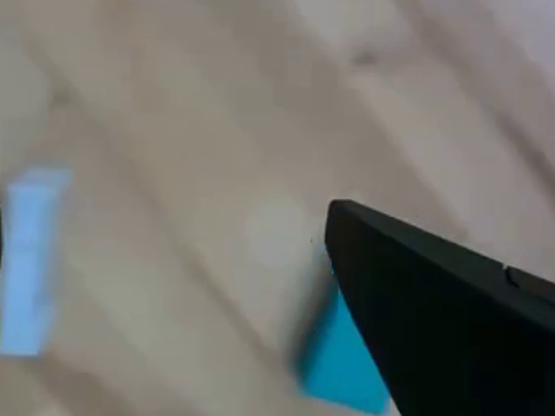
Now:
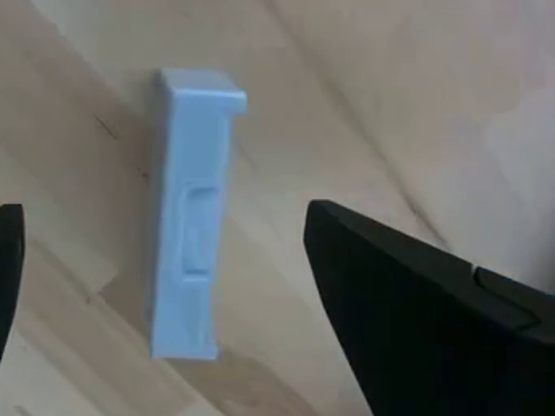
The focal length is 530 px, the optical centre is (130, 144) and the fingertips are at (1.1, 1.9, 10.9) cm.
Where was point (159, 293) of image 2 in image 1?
[6, 298]
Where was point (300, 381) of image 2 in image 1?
[127, 392]
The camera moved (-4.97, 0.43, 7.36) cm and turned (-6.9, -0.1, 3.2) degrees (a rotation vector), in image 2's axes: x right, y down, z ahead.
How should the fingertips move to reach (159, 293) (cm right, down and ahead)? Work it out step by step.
Same point in image 1: (6, 298)
Lens distortion: small
Corrected for the turn = (6, 298) rotated by (6.9, 0.1, -3.2) degrees = (17, 237)
Disparity in x = 17 - 159 = -142 px
Pixels from centre = 17 - 130 = -113 px
Depth = (focal length * move right - pixels from centre * move ahead) / disparity = (530 * (-4.97) - (-113) * 7.36) / (-142) = (-2634.1 - (-831.68)) / (-142) = -1802.42 / (-142) = 12.7 cm
Right of the camera = (x - centre x) * depth / focal length = (159 - 130) * 12.7 / 530 = 0.7 cm
Down from the camera = (y - centre y) * depth / focal length = (293 - 144) * 12.7 / 530 = 3.6 cm
Offset = (right, down, depth) - fingertips = (0.7, 3.6, 12.7) - (1.1, 1.9, 10.9) = (-0.4, 1.7, 1.8) cm
Between the fingers? no
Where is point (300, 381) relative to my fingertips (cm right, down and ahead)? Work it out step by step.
Same point in image 1: (127, 392)
Lens distortion: small
Corrected for the turn = (127, 392) rotated by (6.9, 0.1, -3.2) degrees = (140, 318)
Disparity in x = 140 - 300 = -160 px
Pixels from centre = 140 - 130 = 10 px
Depth = (focal length * move right - pixels from centre * move ahead) / disparity = (530 * (-4.97) - 10 * 7.36) / (-160) = (-2634.1 - 73.6) / (-160) = -2707.7 / (-160) = 16.9 cm
Right of the camera = (x - centre x) * depth / focal length = (300 - 130) * 16.9 / 530 = 5.4 cm
Down from the camera = (y - centre y) * depth / focal length = (381 - 144) * 16.9 / 530 = 7.6 cm
Offset = (right, down, depth) - fingertips = (5.4, 7.6, 16.9) - (1.1, 1.9, 10.9) = (4.3, 5.7, 6.0) cm
Between the fingers? no
